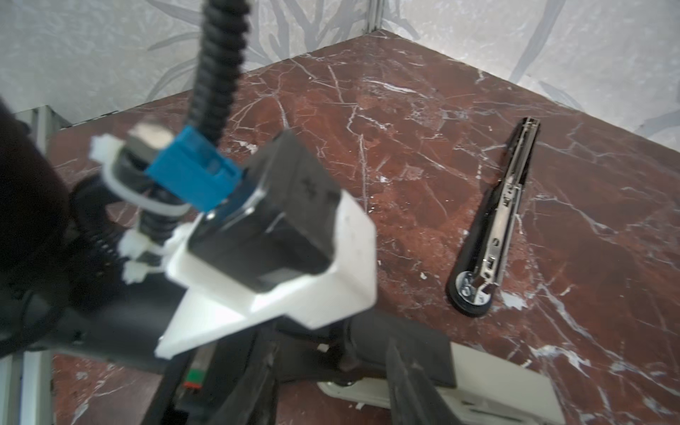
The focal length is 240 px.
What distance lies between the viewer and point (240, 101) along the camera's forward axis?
1.366 ft

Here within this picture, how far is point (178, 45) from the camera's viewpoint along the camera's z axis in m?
0.465

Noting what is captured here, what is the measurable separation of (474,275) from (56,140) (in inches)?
22.52

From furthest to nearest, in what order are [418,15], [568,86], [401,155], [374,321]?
[418,15]
[568,86]
[401,155]
[374,321]

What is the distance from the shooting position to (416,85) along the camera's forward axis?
446 mm

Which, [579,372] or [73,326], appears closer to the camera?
[73,326]

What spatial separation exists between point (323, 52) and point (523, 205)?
48.2cm

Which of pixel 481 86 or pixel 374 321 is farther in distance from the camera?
pixel 481 86

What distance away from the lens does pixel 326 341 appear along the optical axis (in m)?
0.136

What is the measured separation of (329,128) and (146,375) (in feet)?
1.090

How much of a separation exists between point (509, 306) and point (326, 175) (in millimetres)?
232

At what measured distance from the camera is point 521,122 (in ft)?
1.076

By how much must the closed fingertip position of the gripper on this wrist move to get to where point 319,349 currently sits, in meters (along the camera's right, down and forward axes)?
(-0.005, 0.019, 0.037)

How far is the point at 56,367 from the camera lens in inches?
7.37

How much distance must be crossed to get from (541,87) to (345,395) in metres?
0.582

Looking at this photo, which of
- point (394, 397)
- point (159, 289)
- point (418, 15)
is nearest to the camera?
point (394, 397)

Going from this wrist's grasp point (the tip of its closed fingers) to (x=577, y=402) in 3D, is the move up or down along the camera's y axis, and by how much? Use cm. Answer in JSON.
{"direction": "down", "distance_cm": 7.7}

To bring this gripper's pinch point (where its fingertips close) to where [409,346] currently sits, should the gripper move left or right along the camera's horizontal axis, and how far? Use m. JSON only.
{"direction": "right", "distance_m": 0.042}

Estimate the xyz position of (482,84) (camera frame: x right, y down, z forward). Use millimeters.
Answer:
(282, -227, 446)

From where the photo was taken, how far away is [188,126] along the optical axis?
0.182 feet

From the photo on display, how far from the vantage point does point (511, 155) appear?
0.293m

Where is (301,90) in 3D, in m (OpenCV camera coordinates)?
(-0.054, -0.210, 0.437)

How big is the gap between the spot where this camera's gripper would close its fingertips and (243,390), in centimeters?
3.6

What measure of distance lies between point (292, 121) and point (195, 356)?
0.341m

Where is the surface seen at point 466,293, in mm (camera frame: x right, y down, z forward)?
(118, 65, 209)

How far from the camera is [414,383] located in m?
0.069
